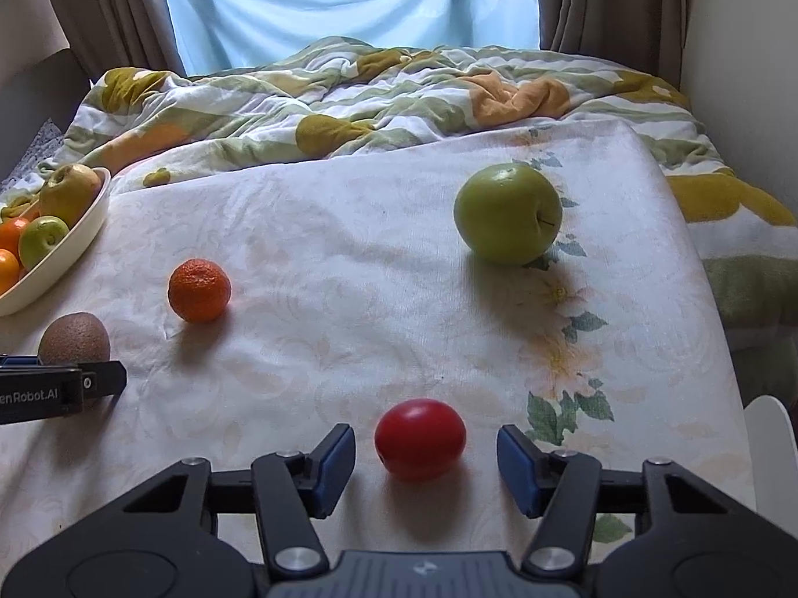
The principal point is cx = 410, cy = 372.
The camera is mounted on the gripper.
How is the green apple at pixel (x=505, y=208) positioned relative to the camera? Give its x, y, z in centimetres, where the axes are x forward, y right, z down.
(19.5, 3.9, -5.7)
